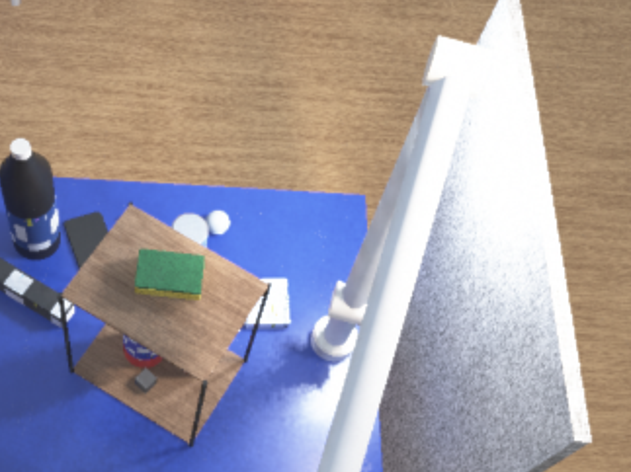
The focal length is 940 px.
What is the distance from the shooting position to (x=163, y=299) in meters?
1.363

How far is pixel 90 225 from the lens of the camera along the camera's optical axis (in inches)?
68.85

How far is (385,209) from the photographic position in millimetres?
1374

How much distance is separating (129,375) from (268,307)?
0.918ft

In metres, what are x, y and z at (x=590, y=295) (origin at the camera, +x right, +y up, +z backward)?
(0.743, -0.163, -2.642)

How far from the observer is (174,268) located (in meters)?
1.363

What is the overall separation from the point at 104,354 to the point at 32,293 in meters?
0.166

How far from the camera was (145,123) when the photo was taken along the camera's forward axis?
104.52 inches

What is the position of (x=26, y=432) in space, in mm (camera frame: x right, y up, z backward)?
(-489, -333, -1550)

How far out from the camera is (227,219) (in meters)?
1.775

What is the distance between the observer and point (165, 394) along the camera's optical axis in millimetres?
1621

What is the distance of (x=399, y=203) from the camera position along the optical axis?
3.730 feet

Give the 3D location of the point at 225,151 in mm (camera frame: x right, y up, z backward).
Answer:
(-253, 239, -2658)

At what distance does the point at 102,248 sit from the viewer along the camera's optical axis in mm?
1385
